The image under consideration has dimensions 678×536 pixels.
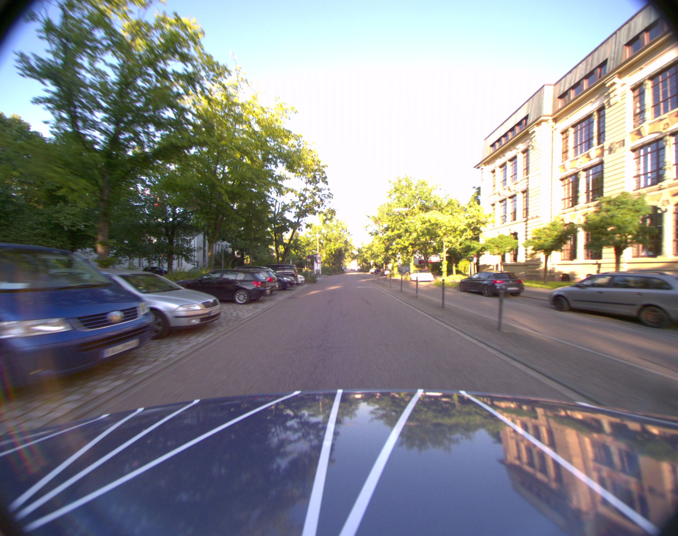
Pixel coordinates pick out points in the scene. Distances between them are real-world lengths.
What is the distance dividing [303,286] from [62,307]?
688 inches

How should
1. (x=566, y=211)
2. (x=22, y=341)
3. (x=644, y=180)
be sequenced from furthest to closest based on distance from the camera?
(x=566, y=211) > (x=644, y=180) > (x=22, y=341)

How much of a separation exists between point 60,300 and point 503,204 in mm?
37692

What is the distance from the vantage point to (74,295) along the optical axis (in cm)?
354

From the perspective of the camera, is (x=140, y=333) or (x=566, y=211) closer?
(x=140, y=333)

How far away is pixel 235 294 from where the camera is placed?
9.90 m

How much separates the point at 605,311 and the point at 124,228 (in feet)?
83.1

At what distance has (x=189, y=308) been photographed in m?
5.37

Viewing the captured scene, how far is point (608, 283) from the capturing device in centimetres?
738

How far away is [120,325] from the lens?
3.62m

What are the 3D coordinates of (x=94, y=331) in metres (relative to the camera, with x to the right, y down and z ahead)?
(-3.33, 0.82, 3.22)

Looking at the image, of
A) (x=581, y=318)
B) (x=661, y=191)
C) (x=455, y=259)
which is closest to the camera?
(x=581, y=318)

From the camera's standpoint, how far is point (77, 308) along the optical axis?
325 centimetres

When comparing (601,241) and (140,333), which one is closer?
(140,333)

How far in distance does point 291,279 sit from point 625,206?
19.2 meters

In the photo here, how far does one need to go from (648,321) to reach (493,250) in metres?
18.4

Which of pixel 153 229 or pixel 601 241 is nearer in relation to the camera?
pixel 601 241

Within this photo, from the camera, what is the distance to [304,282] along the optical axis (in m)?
21.4

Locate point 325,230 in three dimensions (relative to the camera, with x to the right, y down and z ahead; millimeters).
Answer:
(-3504, -9332, 56103)

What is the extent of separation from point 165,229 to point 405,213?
88.2 feet

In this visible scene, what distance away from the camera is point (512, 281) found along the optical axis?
1260 cm

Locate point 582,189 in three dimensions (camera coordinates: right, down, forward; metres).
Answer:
(21.54, -7.23, 21.16)

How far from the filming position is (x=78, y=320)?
3.07 m
